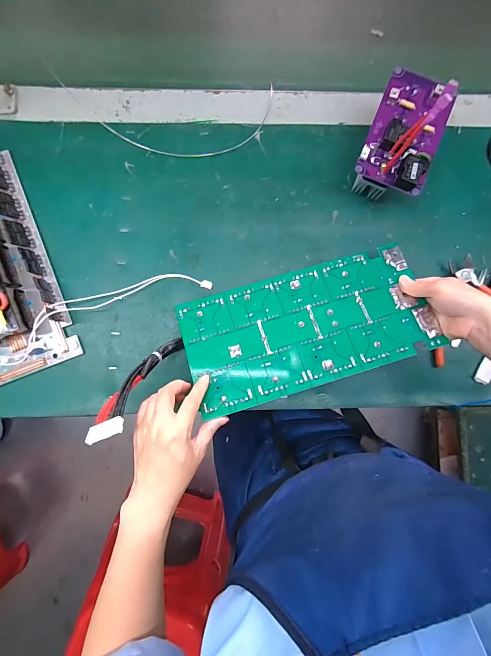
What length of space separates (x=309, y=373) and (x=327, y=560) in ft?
0.603

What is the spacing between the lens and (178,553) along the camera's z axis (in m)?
1.252

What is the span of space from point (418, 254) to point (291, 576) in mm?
420

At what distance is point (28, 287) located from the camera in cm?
41.0

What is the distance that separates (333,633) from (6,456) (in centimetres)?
132.5

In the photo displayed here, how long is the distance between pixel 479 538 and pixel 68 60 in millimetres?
674

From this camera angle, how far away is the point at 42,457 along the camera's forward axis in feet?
3.759

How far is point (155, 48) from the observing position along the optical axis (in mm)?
452

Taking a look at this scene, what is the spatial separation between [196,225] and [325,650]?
41.7 cm

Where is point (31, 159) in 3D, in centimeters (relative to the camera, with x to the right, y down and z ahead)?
(-28.9, -22.8, 42.2)

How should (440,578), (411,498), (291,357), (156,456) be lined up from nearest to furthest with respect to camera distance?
(440,578) → (411,498) → (156,456) → (291,357)

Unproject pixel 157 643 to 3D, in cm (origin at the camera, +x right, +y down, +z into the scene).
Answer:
(-7.4, 26.4, 26.1)

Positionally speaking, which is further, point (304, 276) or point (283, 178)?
point (283, 178)

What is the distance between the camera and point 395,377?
427 mm

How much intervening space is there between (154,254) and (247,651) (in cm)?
39.3

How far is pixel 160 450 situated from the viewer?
0.292m

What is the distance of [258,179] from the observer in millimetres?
432

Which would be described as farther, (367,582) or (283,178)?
(283,178)

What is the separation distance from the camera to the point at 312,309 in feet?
1.217

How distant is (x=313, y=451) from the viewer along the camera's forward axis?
0.389 meters

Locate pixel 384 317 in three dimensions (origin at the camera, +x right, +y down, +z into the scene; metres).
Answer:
(0.163, -0.013, 0.366)

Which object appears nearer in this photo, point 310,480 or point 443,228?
point 310,480

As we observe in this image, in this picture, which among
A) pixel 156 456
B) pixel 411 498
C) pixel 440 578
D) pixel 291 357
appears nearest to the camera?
pixel 440 578
